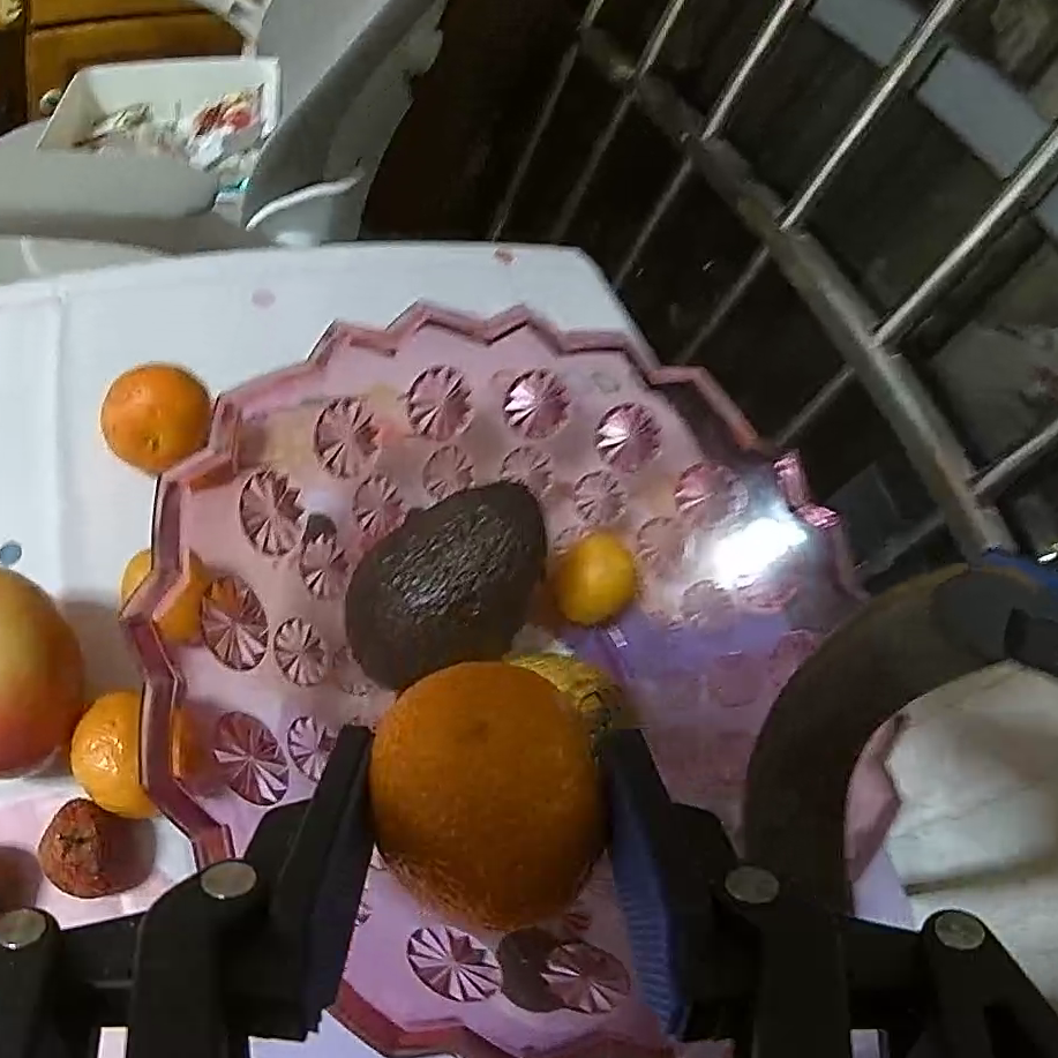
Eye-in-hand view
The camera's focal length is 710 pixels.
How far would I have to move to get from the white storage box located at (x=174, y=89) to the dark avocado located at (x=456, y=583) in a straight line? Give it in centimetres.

78.4

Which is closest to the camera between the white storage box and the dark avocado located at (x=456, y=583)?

dark avocado

